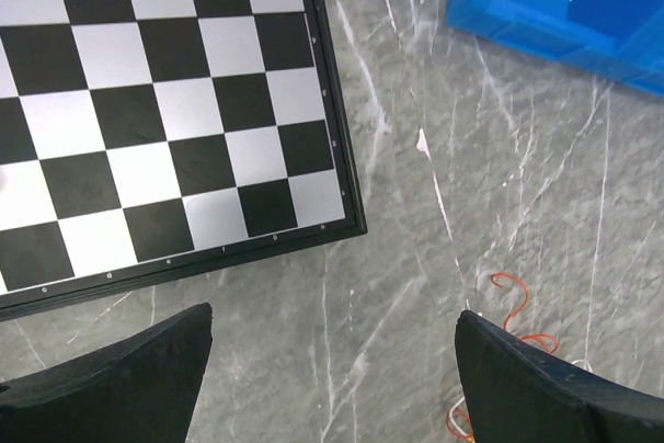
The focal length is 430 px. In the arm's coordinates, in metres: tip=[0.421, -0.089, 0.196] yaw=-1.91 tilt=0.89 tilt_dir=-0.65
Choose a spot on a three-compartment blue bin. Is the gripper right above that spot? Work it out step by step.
Three-compartment blue bin: pixel (639, 43)
Spot straight below the gripper: (257, 278)
Offset right in the picture: about 0.289 m
Offset up in the picture: about 0.187 m
Picture right, in the arm's axes = (cos(yaw), sin(yaw)) = (cos(-1.91), sin(-1.91)) = (-0.333, -0.943)
Picture up, in the arm's axes = (-sin(yaw), cos(yaw)) = (0.943, -0.333)
Move = offset right * picture right + offset up * picture up = 0.289 * (-0.333, -0.943) + 0.187 * (0.943, -0.333) = (0.080, -0.335) m
Target = tip + move = (0.421, -0.089) + (0.080, -0.335) = (0.501, -0.424) m
Length of the move = sqrt(0.080^2 + (-0.335)^2) = 0.344 m
Lined up (within 0.02 m)? 0.344 >= 0.02, so no
